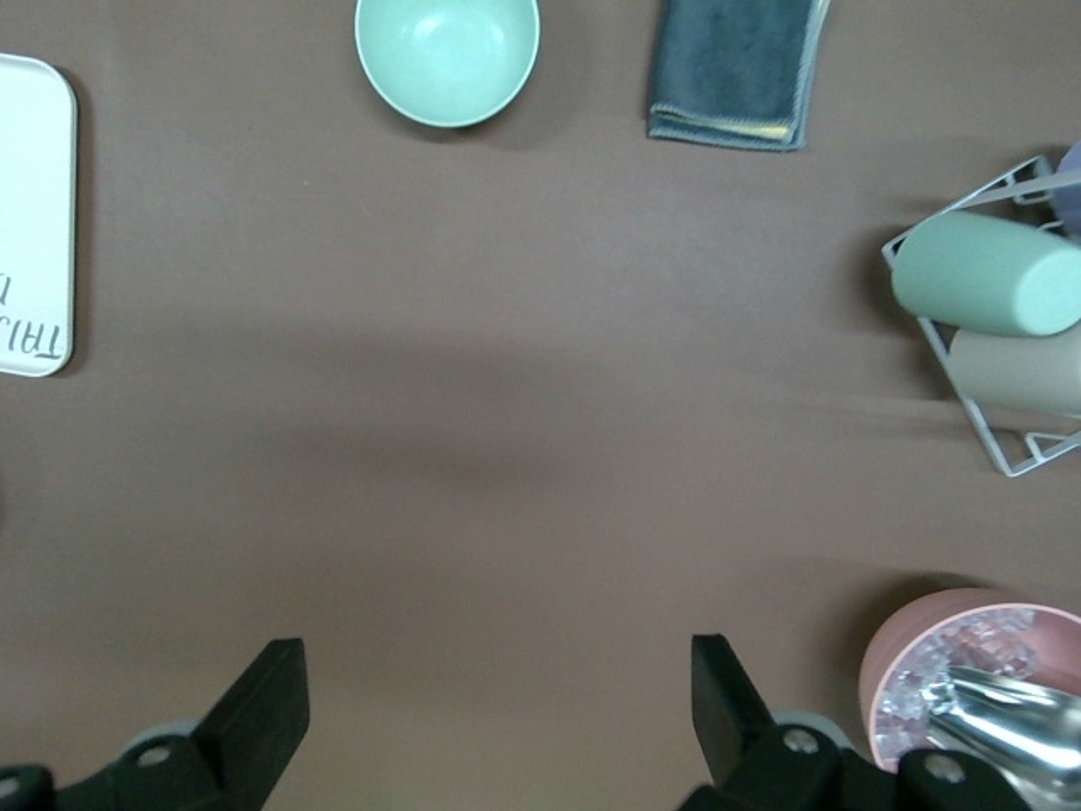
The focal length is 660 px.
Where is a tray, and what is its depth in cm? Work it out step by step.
Location: (36, 93)
Edges: (38, 61), (38, 375)
Size in the image = 375 - 61 = 314 px
Real size ≈ 26.4 cm
Distance from the camera = focal length · real size / size in the image = 660 · 26.4 / 314 = 55.5 cm
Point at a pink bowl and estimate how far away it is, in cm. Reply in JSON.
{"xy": [1053, 637], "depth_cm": 54.1}
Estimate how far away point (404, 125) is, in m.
0.54
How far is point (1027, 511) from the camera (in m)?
0.56
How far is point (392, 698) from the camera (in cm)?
62.6
